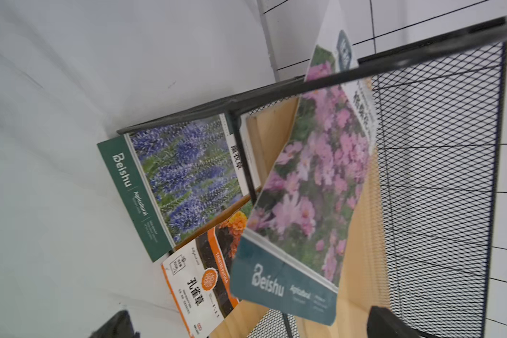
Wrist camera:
For the tool to point directly at the pink-flower seed bag seen at (311, 196), does it move up or down in the camera picture?

up

Which side would I find the lavender seed bag seen at (184, 177) on relative to my fingers, left or right?

left

How much do the fingers need to go left or right to get in line with the pink-flower seed bag seen at (311, 196)?

40 mm to the right

Where does the marigold seed bag seen at (206, 282) sit, left or right, with respect to the gripper?

left

How much approach distance remains between the fingertips and the marigold seed bag seen at (206, 282)?

148 mm

How far forward must the end effector still travel before its fingertips draw level with the lavender seed bag seen at (184, 177)?

183 mm

